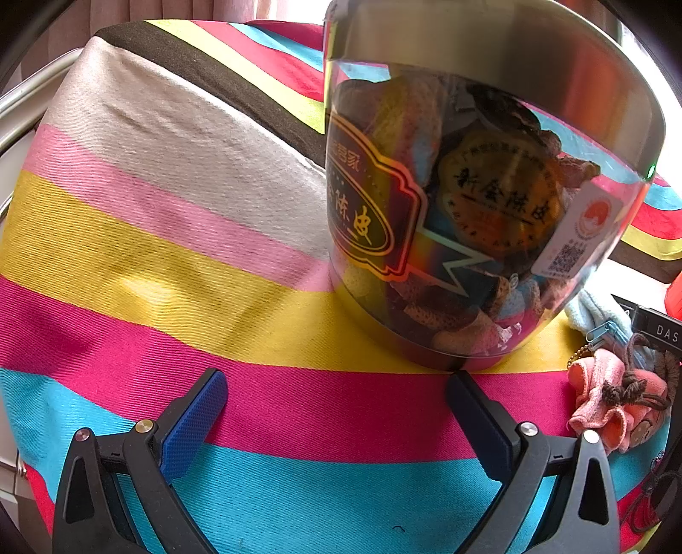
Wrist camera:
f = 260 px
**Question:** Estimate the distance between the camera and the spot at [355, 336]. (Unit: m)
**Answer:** 0.117 meters.

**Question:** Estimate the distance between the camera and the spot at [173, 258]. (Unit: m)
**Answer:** 0.109 meters.

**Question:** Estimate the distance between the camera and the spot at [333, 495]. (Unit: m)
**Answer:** 0.077 meters.

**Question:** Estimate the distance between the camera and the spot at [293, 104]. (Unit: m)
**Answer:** 0.166 meters.

